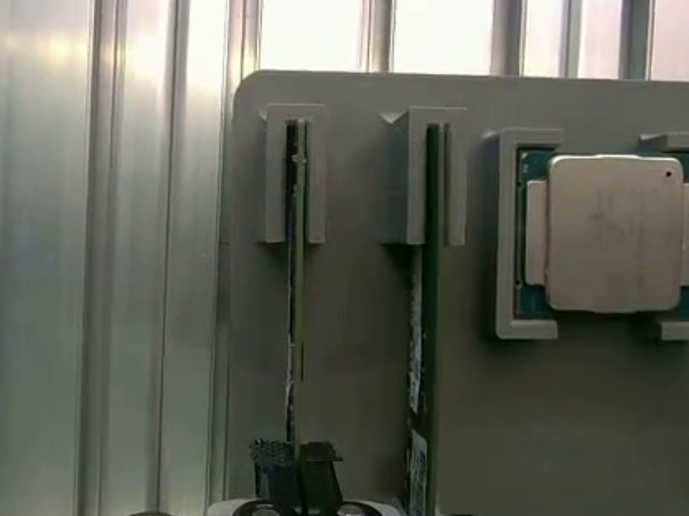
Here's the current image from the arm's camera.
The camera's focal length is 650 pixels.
width across the square silver processor: 4 cm
depth reading for the square silver processor: 18 cm
